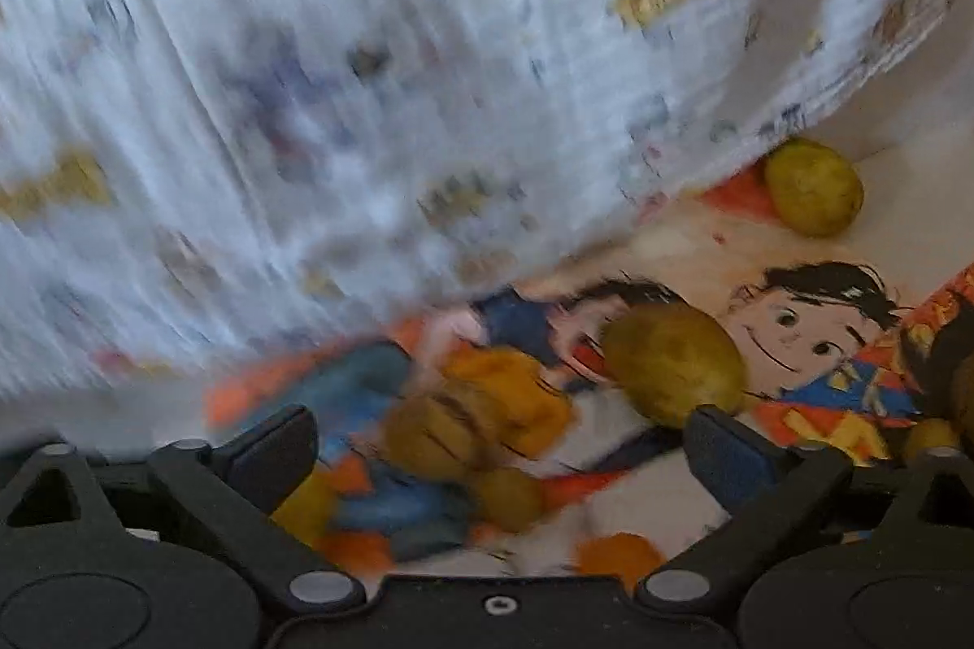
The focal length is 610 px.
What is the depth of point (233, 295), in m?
0.27
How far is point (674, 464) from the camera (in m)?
0.24
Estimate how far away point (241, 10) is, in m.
0.21
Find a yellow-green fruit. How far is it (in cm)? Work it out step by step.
Location: (672, 359)
Edges: (614, 379), (734, 345)
Apparent span = √((734 - 614)² + (379 - 345)²) = 125 px
Actual span ≈ 5.2 cm
Distance = focal length × actual span / apparent span = 610 × 5.2 / 125 = 25.4 cm
